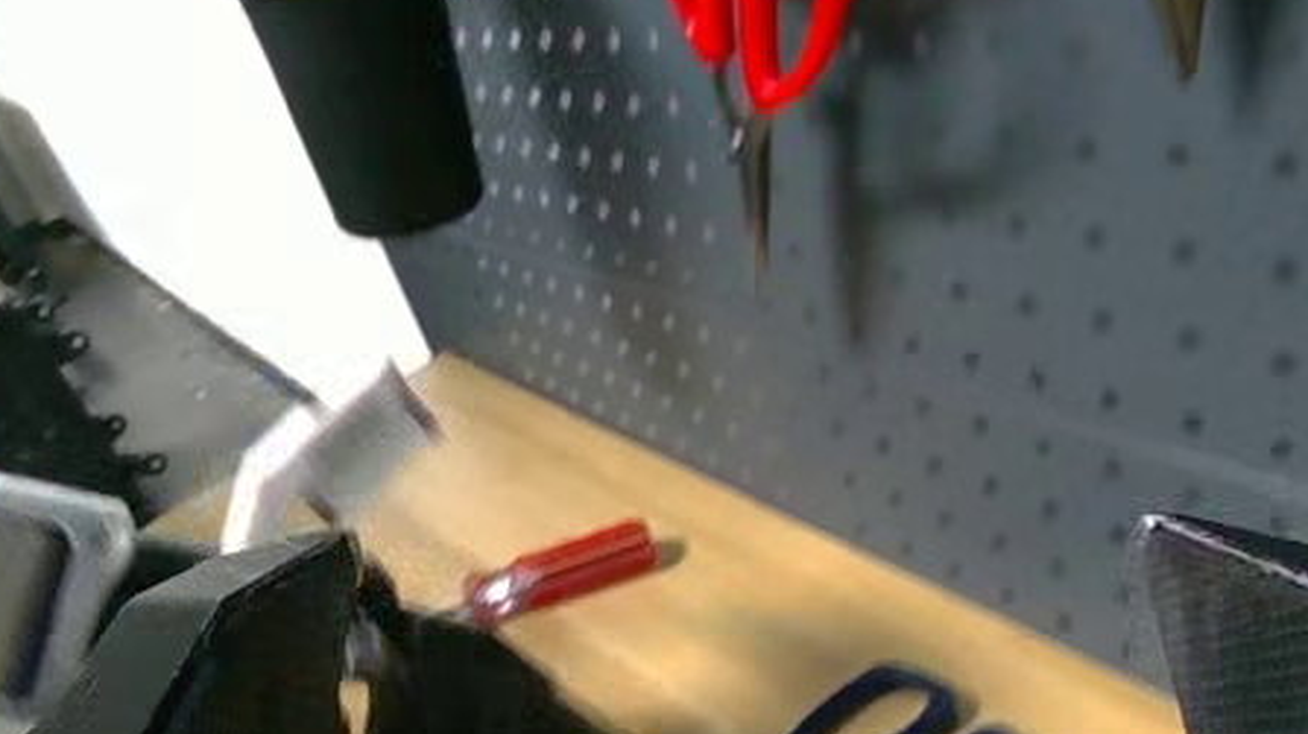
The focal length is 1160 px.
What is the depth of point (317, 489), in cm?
34.6
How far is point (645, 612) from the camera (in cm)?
48.3
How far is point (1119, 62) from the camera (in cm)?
26.1
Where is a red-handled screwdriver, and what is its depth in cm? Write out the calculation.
Position in the image: (566, 571)
Edges: (464, 606), (655, 540)
Apparent size = sqrt((655 - 464)^2 + (606 - 540)^2) = 202 px
Physical size ≈ 9.0 cm
Distance = focal length * physical size / apparent size = 1160 * 9.0 / 202 = 51.7 cm
